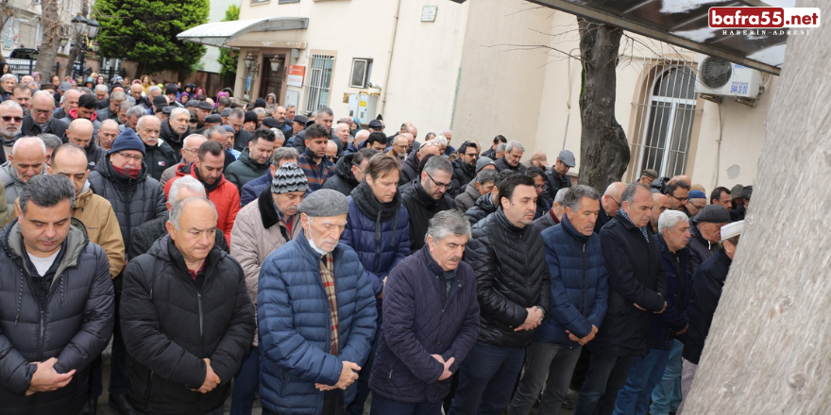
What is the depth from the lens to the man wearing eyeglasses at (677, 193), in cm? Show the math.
Edges: (677, 180), (677, 210)
True size across the line of sight ≈ 35.3 cm
Apparent size = 210 - 180 = 30 px
Focal length ≈ 670 px
Distance = focal length · true size / apparent size = 670 · 35.3 / 30 = 788.4 cm
